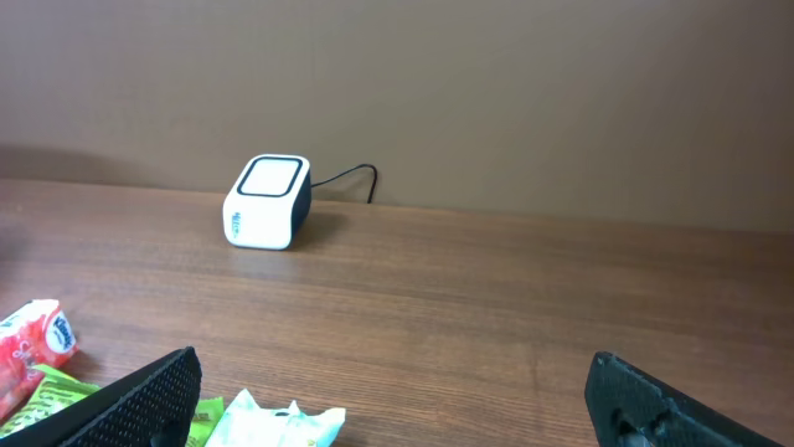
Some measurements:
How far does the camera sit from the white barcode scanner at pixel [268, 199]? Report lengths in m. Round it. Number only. 0.49
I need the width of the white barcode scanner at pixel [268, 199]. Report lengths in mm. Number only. 106
